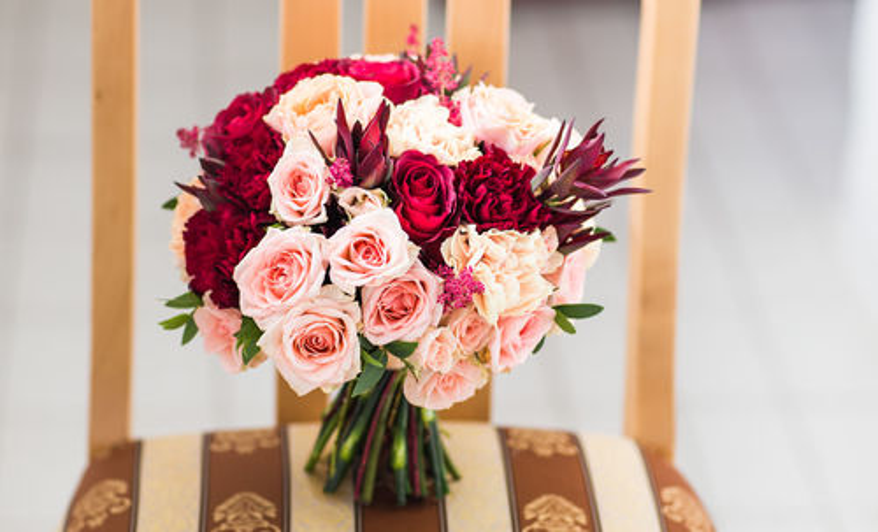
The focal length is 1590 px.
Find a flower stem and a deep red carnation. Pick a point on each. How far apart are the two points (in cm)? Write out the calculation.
Flower stem: pixel (374, 443), depth ≈ 101.4 cm
Deep red carnation: pixel (244, 150), depth ≈ 93.9 cm
Gap across the image ≈ 19.6 cm
Depth gap = 101.4 - 93.9 = 7.5 cm
Total distance = √(gap across the image² + depth gap²) = √(19.6² + 7.5²) = 21.0 cm
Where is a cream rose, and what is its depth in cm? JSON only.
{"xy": [323, 107], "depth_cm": 92.8}
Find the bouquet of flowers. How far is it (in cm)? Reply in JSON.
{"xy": [387, 248], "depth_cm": 87.5}
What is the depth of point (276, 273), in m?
0.887
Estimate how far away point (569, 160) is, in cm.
92.3
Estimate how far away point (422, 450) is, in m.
1.030
